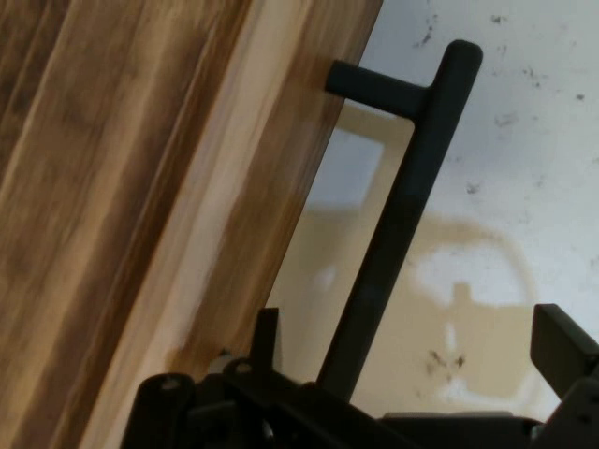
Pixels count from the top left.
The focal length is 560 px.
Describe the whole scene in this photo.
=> A black bar handle is mounted on a brown wooden panel with visible grain, running diagonally across the view. Black gripper parts reach in from the bottom and right edges. Behind them is a pale, scuffed surface with a tan shadow cast across it.
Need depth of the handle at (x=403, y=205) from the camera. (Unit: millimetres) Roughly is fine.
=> Approx. 217 millimetres.
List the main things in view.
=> Black bar handle, wooden panel, black gripper, pale scuffed surface
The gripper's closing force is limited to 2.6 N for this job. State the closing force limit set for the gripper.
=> 2.6 N
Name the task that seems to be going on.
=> Gripping or pulling a handle
